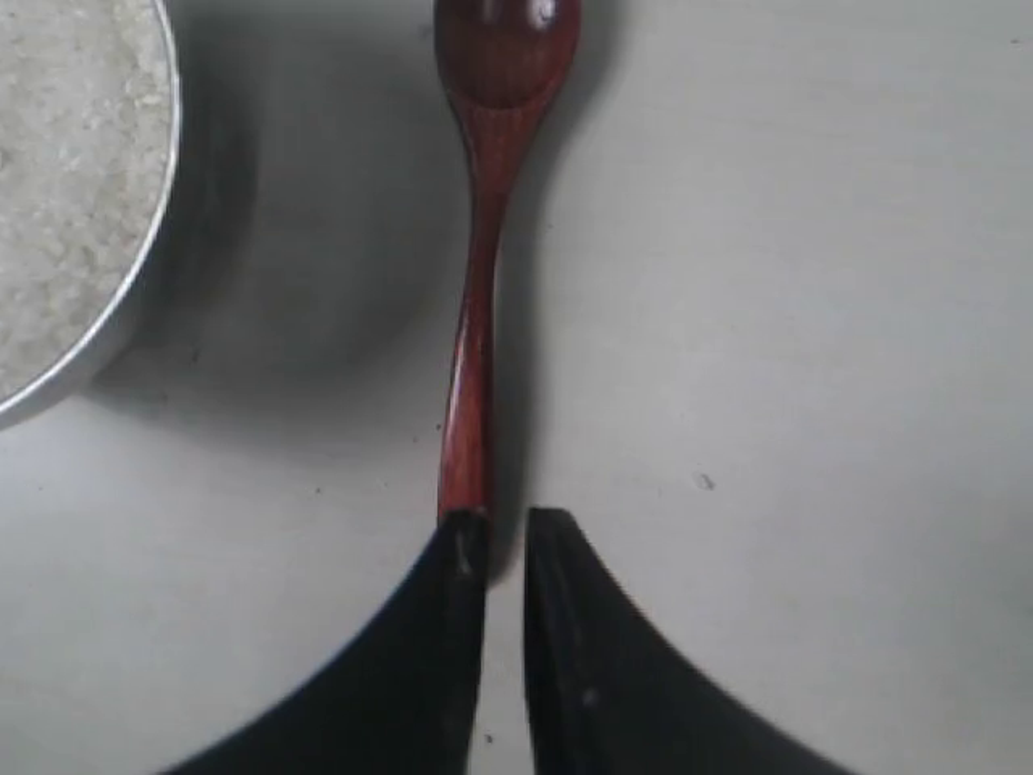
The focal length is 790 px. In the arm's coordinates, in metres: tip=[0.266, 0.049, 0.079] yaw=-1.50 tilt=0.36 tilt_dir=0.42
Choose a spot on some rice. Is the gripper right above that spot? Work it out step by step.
Rice: at (84, 63)
Spot straight below the gripper: (551, 464)
Error right in the picture ≈ -0.107 m
Error up in the picture ≈ 0.095 m
Picture right, in the arm's axes = (cos(yaw), sin(yaw)) = (cos(-1.50), sin(-1.50)) = (0.071, -0.997)
Picture up, in the arm's axes = (-sin(yaw), cos(yaw)) = (0.997, 0.071)
Move = error right × picture right + error up × picture up = -0.107 × (0.071, -0.997) + 0.095 × (0.997, 0.071) = (0.087, 0.113) m
New position = tip + move = (0.266, 0.049) + (0.087, 0.113) = (0.353, 0.162) m
Length of the move = √(0.087² + 0.113²) = 0.143 m
Lined up (within 0.02 m)? 0.143 ≥ 0.02, so no
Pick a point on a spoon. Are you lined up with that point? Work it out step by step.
Spoon: at (504, 49)
Spot straight below the gripper: (551, 464)
Error right in the picture ≈ -0.015 m
Error up in the picture ≈ 0.111 m
Picture right, in the arm's axes = (cos(yaw), sin(yaw)) = (cos(-1.50), sin(-1.50)) = (0.071, -0.997)
Picture up, in the arm's axes = (-sin(yaw), cos(yaw)) = (0.997, 0.071)
Move = error right × picture right + error up × picture up = -0.015 × (0.071, -0.997) + 0.111 × (0.997, 0.071) = (0.110, 0.023) m
New position = tip + move = (0.266, 0.049) + (0.110, 0.023) = (0.376, 0.072) m
Length of the move = √(0.110² + 0.023²) = 0.112 m
Lined up (within 0.02 m)? 0.112 ≥ 0.02, so no
